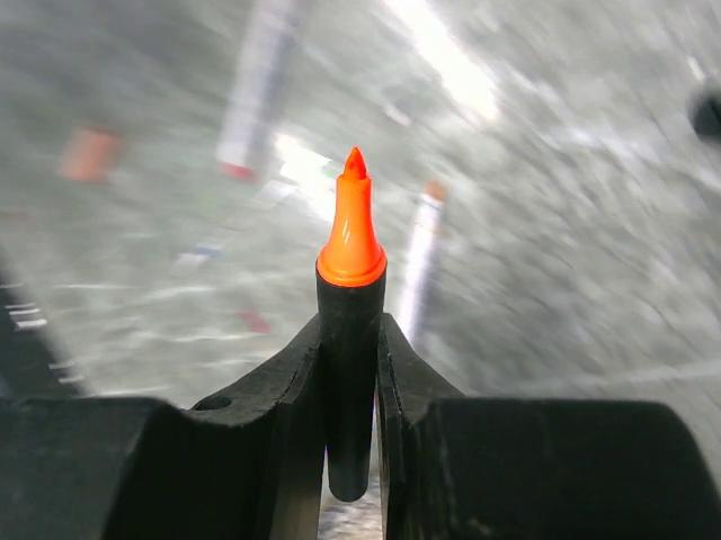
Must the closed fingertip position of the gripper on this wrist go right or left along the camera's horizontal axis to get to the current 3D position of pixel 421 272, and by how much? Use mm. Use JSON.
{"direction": "right", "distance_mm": 31}

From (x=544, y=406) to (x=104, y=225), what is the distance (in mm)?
278

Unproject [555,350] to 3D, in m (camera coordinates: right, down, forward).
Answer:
(0.087, 0.038, 0.205)

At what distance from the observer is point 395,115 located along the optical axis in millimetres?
205

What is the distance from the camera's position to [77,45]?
0.783ft

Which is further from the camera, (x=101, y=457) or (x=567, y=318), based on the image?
(x=567, y=318)

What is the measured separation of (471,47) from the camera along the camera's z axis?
0.630 ft

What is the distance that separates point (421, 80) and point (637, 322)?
0.474ft

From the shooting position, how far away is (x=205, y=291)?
24.5 centimetres

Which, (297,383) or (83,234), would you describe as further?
(83,234)

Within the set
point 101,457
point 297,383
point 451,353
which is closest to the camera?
point 101,457

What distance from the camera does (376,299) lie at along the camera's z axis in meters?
0.106

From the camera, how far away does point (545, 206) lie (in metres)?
0.196

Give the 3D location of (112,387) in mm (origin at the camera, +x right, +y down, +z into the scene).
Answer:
(-159, 75, 273)

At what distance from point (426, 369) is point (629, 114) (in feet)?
0.509

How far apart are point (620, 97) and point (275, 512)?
0.647 feet

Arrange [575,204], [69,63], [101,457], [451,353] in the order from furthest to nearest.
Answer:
[69,63] → [451,353] → [575,204] → [101,457]

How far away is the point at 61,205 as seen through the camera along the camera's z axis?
10.20 inches

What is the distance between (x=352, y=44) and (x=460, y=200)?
0.088 m

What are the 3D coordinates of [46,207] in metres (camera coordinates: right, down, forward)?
(-0.193, -0.036, 0.262)

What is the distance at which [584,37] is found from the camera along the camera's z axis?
18.1 centimetres

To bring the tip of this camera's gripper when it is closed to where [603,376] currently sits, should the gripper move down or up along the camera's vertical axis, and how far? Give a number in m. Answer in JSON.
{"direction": "down", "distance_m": 0.031}

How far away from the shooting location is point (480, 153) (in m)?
0.199

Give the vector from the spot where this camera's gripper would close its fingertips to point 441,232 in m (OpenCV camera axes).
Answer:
(0.039, -0.035, 0.059)

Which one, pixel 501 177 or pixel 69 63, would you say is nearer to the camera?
pixel 501 177

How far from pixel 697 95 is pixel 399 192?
12.7 cm

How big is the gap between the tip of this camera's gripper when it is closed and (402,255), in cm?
7.3
